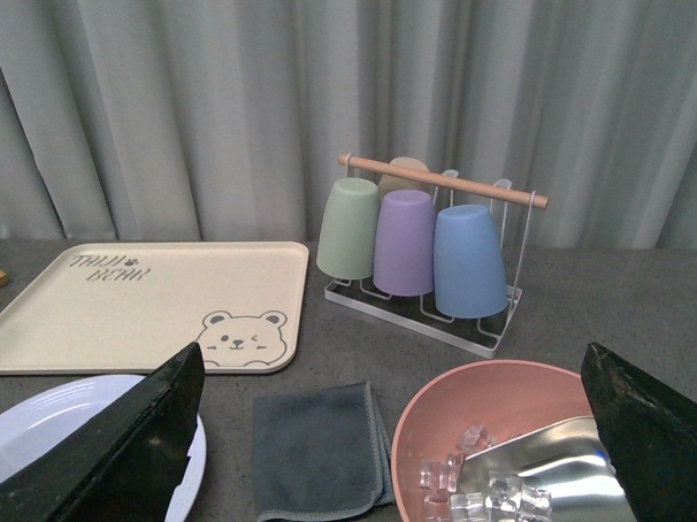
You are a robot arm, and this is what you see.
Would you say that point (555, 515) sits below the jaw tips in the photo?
Yes.
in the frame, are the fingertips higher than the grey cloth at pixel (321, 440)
Yes.
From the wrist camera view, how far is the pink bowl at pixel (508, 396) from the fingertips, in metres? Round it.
It's 0.32 metres.
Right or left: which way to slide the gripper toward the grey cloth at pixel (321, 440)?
My answer: left.
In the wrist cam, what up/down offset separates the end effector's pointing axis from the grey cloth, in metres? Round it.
Move 0.29 metres down.
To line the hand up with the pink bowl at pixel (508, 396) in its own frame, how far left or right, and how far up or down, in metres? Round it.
Shift 0.13 metres right and 0.22 metres down.
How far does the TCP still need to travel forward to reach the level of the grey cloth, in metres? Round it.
0.20 metres along the approach axis.
